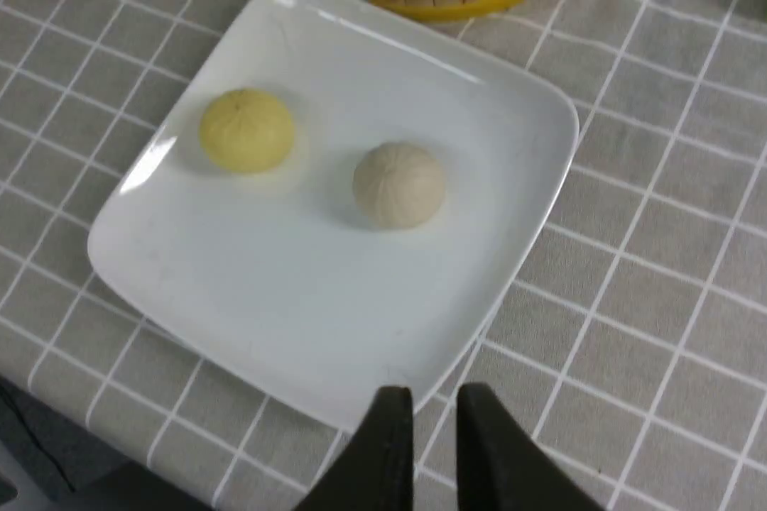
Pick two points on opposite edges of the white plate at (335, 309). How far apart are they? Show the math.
Real size ≈ 24.1 cm
Opposite edges: (231, 371), (434, 32)
Size in pixels = √((434 - 231)² + (371 - 32)²) = 395 px
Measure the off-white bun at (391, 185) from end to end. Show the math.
Real size ≈ 5.2 cm
Opposite edges: (353, 185), (444, 185)
Size in pixels = 444 - 353 = 91 px
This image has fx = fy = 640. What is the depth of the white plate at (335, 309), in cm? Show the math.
Depth = focal length × real size / size in pixels = 640 × 24.1 / 395 = 39.0 cm
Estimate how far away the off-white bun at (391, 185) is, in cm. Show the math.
Depth = focal length × real size / size in pixels = 640 × 5.2 / 91 = 36.6 cm
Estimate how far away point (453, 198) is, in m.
0.387
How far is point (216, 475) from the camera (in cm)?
38.2
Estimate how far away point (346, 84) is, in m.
0.417
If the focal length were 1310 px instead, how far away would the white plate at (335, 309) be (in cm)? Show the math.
Depth = focal length × real size / size in pixels = 1310 × 24.1 / 395 = 79.9 cm
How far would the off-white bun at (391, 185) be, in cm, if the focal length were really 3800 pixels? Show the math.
Depth = focal length × real size / size in pixels = 3800 × 5.2 / 91 = 217.1 cm
